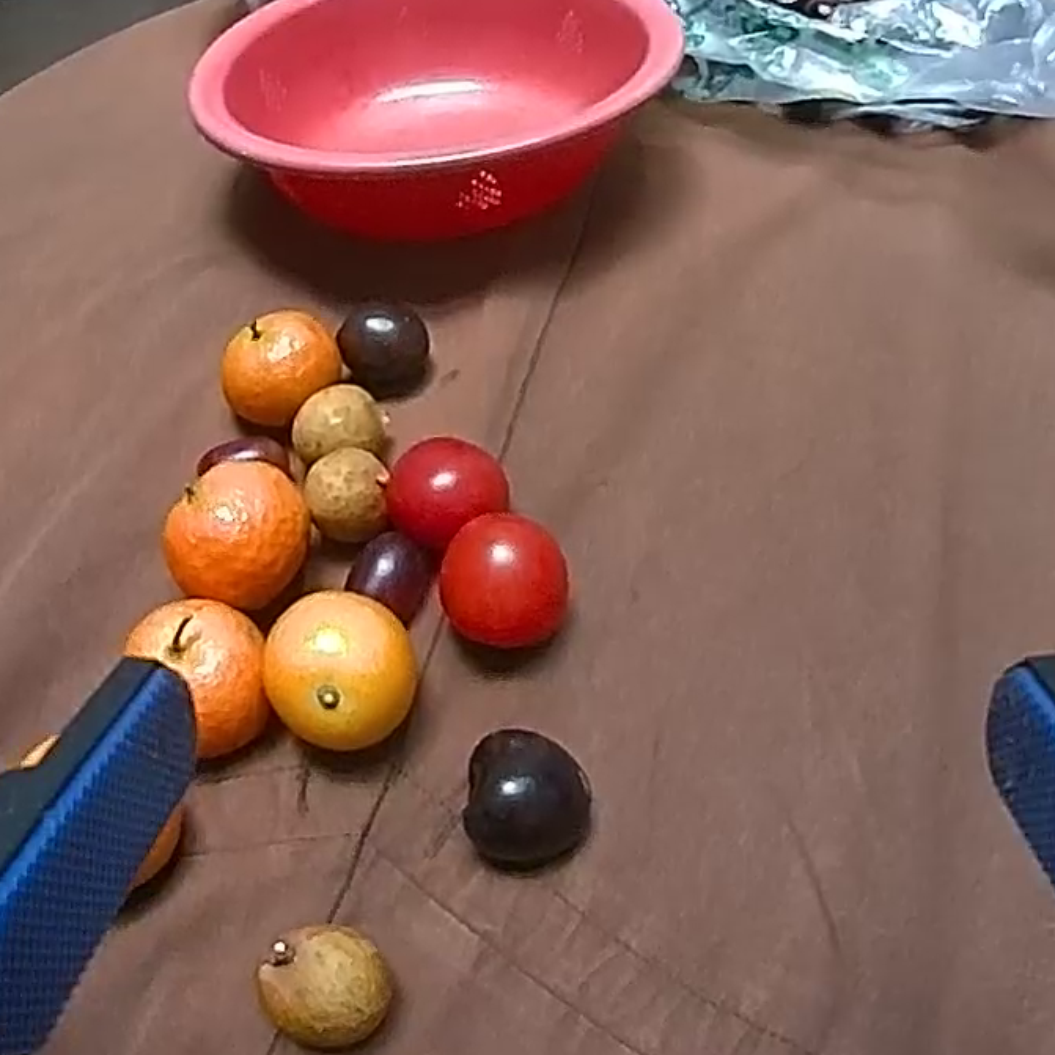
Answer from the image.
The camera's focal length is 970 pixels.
Q: If x runs from the photo's left edge rightward, is the orange at column 335, row 664's x minus the red tomato at column 502, row 587's x positive?
A: no
Q: In an unmirrored copy of the camera image, which side of the small round tan fruit at column 327, row 985 would the red tomato at column 502, row 587 appear on: left or right?
A: right
